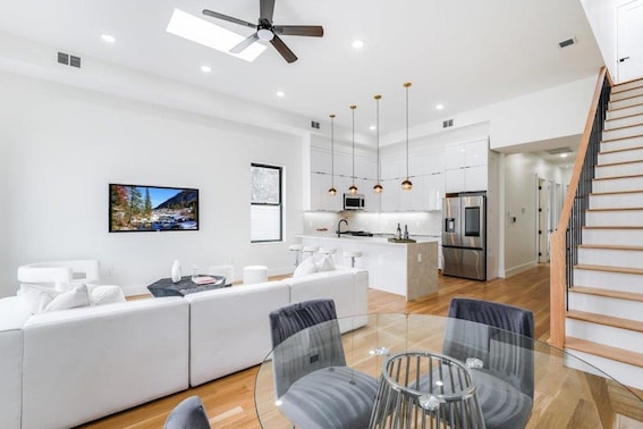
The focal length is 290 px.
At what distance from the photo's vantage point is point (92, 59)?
4.14 m

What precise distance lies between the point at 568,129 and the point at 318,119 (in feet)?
15.1

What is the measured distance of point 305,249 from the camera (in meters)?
5.85

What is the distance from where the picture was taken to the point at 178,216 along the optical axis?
5.26 meters

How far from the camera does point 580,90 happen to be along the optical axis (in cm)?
452

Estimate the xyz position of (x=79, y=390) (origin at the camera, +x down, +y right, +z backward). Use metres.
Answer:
(1.09, -1.48, -1.84)

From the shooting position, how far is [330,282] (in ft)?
10.2

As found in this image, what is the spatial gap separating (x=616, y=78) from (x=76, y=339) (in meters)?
8.53

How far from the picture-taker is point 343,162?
7.41 metres

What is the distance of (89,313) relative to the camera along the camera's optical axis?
1.91m

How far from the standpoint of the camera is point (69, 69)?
4.01 metres

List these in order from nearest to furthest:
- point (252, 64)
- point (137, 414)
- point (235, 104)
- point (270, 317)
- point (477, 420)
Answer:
point (477, 420) → point (270, 317) → point (137, 414) → point (252, 64) → point (235, 104)

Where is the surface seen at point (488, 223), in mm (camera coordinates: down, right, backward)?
(175, 3351, -5763)

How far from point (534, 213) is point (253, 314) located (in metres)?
7.71

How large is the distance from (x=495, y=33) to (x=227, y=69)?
11.7 feet

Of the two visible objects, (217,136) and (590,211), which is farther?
(217,136)

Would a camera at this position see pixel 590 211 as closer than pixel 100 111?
Yes

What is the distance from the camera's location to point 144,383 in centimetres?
205

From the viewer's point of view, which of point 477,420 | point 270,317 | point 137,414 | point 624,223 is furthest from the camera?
point 624,223

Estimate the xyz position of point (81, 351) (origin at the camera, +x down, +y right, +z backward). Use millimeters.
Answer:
(843, -1477, -1844)

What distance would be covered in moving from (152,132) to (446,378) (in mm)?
5471

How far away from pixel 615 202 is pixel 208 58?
530 centimetres

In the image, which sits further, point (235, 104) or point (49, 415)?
point (235, 104)
